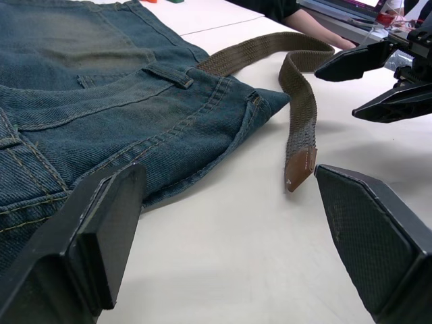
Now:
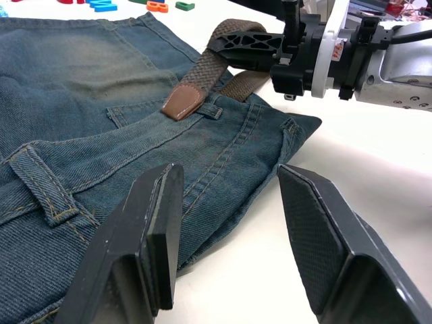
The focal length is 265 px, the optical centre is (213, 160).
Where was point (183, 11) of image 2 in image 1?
[172, 3]
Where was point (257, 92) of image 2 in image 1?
[234, 75]
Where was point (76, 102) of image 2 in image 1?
[46, 66]
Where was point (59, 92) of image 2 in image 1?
[31, 55]
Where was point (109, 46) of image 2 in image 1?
[91, 26]
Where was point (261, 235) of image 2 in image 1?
[215, 192]
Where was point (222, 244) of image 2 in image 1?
[173, 196]
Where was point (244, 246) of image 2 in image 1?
[195, 200]
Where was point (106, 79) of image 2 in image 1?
[82, 51]
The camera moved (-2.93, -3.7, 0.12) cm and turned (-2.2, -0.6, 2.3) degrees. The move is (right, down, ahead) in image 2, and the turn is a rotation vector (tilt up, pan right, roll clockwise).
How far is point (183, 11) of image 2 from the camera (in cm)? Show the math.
In image 1: (172, 3)
Lens distortion: small
Corrected for the turn = (172, 3) rotated by (2.2, 0.6, -2.3) degrees = (167, -9)
Shift in y = -9 - 11 = -20 px
Pixels from centre = -9 - 160 = -169 px
Depth = (focal length × move down - pixels from centre × move ahead) / shift = (265 × (-3.7) - (-169) × 0.12) / (-20) = (-980.5 - (-20.28)) / (-20) = -960.22 / (-20) = 48.0 cm
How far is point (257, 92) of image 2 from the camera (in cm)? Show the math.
In image 1: (234, 75)
Lens distortion: small
Corrected for the turn = (234, 75) rotated by (2.2, 0.6, -2.3) degrees = (233, 63)
Shift in y = 63 - 92 = -29 px
Pixels from centre = 63 - 160 = -97 px
Depth = (focal length × move down - pixels from centre × move ahead) / shift = (265 × (-3.7) - (-97) × 0.12) / (-29) = (-980.5 - (-11.64)) / (-29) = -968.86 / (-29) = 33.4 cm
